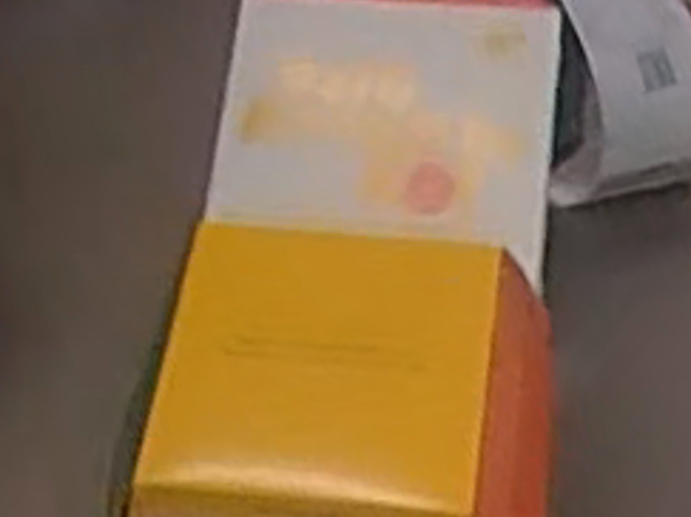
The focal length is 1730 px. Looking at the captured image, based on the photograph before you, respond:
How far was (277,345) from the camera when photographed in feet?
1.567

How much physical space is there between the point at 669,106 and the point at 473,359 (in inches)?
15.76

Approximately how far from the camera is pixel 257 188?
0.596 m

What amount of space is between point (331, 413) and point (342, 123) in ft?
0.472

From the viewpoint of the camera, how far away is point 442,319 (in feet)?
1.515

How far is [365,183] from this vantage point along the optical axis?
0.592 meters

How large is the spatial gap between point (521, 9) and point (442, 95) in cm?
3.9

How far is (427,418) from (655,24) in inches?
15.66

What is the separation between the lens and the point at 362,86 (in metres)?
0.588

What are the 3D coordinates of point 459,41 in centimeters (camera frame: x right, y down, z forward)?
(3.8, -7.2, 57.4)

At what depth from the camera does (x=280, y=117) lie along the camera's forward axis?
1.928 feet

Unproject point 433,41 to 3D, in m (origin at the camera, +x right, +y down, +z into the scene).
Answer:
(0.029, -0.073, 0.575)

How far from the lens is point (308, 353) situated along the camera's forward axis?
0.474m

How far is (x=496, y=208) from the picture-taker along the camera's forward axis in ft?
1.917

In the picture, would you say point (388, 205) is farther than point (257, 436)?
Yes

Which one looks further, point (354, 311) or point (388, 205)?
point (388, 205)

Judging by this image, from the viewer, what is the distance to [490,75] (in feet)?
1.887

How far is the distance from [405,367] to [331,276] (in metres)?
0.034

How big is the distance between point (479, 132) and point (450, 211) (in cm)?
2.9

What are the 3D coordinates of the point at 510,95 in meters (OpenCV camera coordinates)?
(0.055, -0.055, 0.576)
